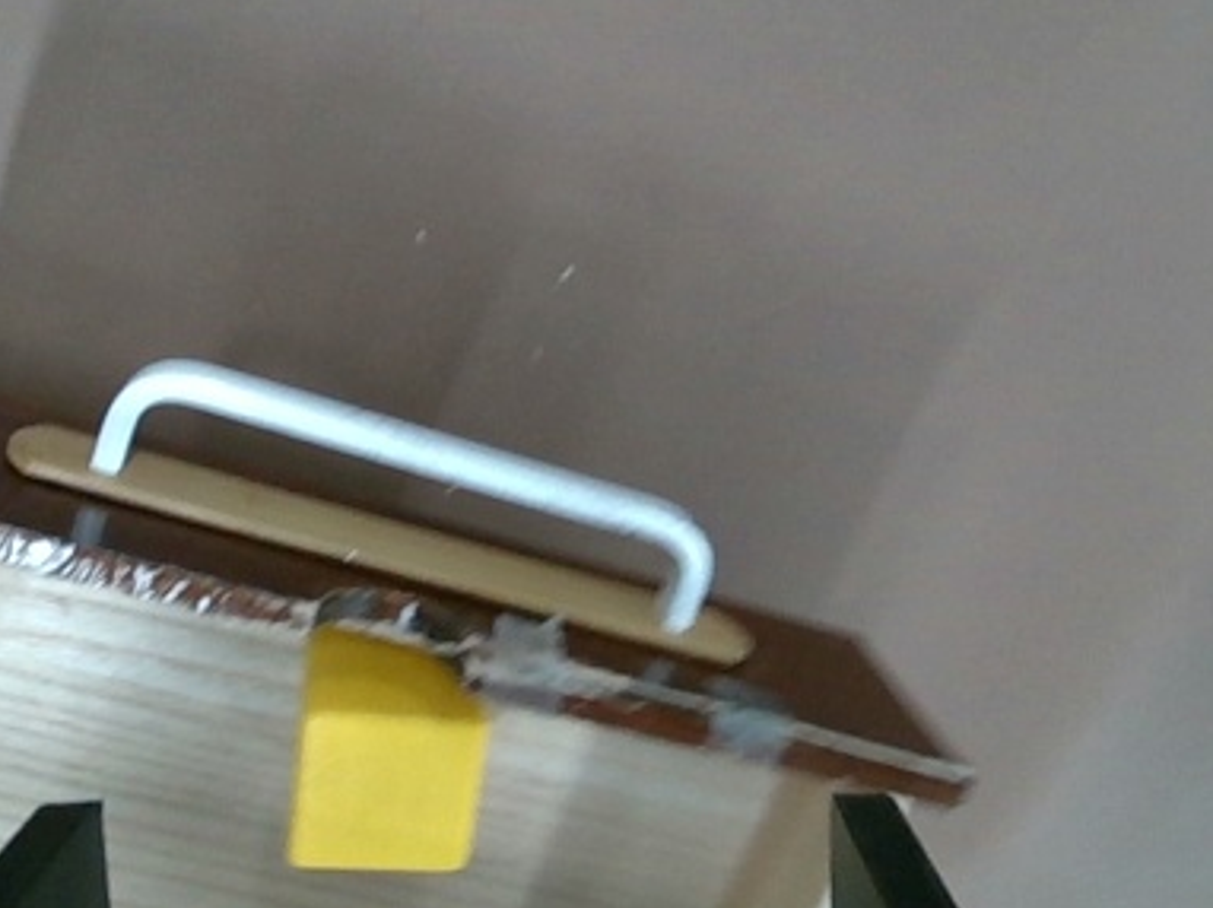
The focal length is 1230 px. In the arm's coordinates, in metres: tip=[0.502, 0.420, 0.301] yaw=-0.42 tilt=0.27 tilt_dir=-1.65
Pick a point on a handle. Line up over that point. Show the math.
Handle: at (433, 461)
Going straight down, the gripper lands at: (435, 236)
Offset right in the image ≈ -0.005 m
Offset up in the image ≈ -0.022 m
Image right, in the arm's axes = (cos(yaw), sin(yaw)) = (cos(-0.42), sin(-0.42)) = (0.913, -0.408)
Image up, in the arm's axes = (-sin(yaw), cos(yaw)) = (0.408, 0.913)
Move = offset right * image right + offset up * image up = -0.005 * (0.913, -0.408) + (-0.022) * (0.408, 0.913) = (-0.014, -0.018) m
Goal = tip + move = (0.502, 0.420) + (-0.014, -0.018) = (0.488, 0.402) m
Distance to move = sqrt((-0.014)^2 + (-0.018)^2) = 0.023 m
Already lined up (within 0.02 m)? 0.023 >= 0.02, so no
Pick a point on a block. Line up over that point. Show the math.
Block: at (392, 773)
Going straight down, the gripper lands at: (435, 236)
Offset right in the image ≈ -0.020 m
Offset up in the image ≈ -0.101 m
Image right, in the arm's axes = (cos(yaw), sin(yaw)) = (cos(-0.42), sin(-0.42)) = (0.913, -0.408)
Image up, in the arm's axes = (-sin(yaw), cos(yaw)) = (0.408, 0.913)
Move = offset right * image right + offset up * image up = -0.020 * (0.913, -0.408) + (-0.101) * (0.408, 0.913) = (-0.059, -0.084) m
Goal = tip + move = (0.502, 0.420) + (-0.059, -0.084) = (0.443, 0.336) m
Distance to move = sqrt((-0.059)^2 + (-0.084)^2) = 0.103 m
Already lined up (within 0.02 m)? 0.103 >= 0.02, so no
